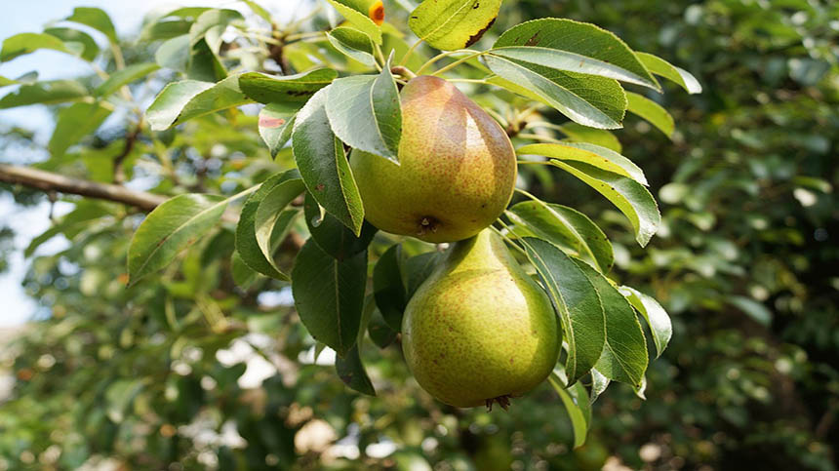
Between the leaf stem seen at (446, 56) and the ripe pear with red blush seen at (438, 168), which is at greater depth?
The leaf stem.

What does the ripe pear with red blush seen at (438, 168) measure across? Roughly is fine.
About 7 cm.

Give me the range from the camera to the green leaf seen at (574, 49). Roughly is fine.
About 39 cm.

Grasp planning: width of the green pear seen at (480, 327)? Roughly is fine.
About 7 cm.

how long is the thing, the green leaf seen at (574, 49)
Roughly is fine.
About 7 cm.

